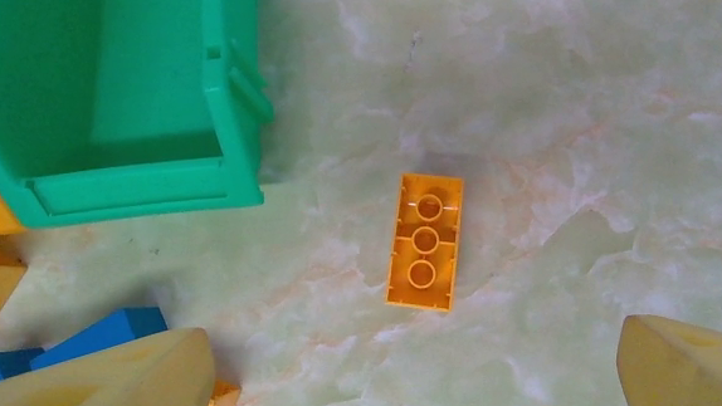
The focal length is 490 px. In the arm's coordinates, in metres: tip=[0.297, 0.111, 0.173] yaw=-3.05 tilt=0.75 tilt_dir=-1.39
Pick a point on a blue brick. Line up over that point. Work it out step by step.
Blue brick: pixel (128, 323)
Spot straight below the gripper: (440, 324)
Offset right in the image ≈ -0.143 m
Offset up in the image ≈ 0.002 m
Image right, in the arm's axes = (cos(yaw), sin(yaw)) = (cos(-3.05), sin(-3.05)) = (-0.996, -0.091)
Image up, in the arm's axes = (-sin(yaw), cos(yaw)) = (0.091, -0.996)
Move = offset right × image right + offset up × image up = -0.143 × (-0.996, -0.091) + 0.002 × (0.091, -0.996) = (0.143, 0.011) m
Target = tip + move = (0.297, 0.111) + (0.143, 0.011) = (0.440, 0.122) m
Distance to move = √(0.143² + 0.011²) = 0.143 m
Lined up to begin with (within 0.02 m)? 0.143 ≥ 0.02, so no
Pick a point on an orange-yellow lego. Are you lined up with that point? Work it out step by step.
Orange-yellow lego: pixel (422, 273)
Spot straight below the gripper: (440, 324)
Offset right in the image ≈ -0.007 m
Offset up in the image ≈ 0.024 m
Image right, in the arm's axes = (cos(yaw), sin(yaw)) = (cos(-3.05), sin(-3.05)) = (-0.996, -0.091)
Image up, in the arm's axes = (-sin(yaw), cos(yaw)) = (0.091, -0.996)
Move = offset right × image right + offset up × image up = -0.007 × (-0.996, -0.091) + 0.024 × (0.091, -0.996) = (0.009, -0.023) m
Target = tip + move = (0.297, 0.111) + (0.009, -0.023) = (0.306, 0.088) m
Distance to move = √(0.009² + (-0.023)²) = 0.025 m
Lined up (within 0.02 m)? 0.025 ≥ 0.02, so no
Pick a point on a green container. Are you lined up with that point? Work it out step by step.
Green container: pixel (133, 106)
Spot straight below the gripper: (440, 324)
Offset right in the image ≈ -0.176 m
Offset up in the image ≈ 0.124 m
Image right, in the arm's axes = (cos(yaw), sin(yaw)) = (cos(-3.05), sin(-3.05)) = (-0.996, -0.091)
Image up, in the arm's axes = (-sin(yaw), cos(yaw)) = (0.091, -0.996)
Move = offset right × image right + offset up × image up = -0.176 × (-0.996, -0.091) + 0.124 × (0.091, -0.996) = (0.187, -0.107) m
Target = tip + move = (0.297, 0.111) + (0.187, -0.107) = (0.484, 0.004) m
Distance to move = √(0.187² + (-0.107)²) = 0.215 m
Lined up (within 0.02 m)? 0.215 ≥ 0.02, so no
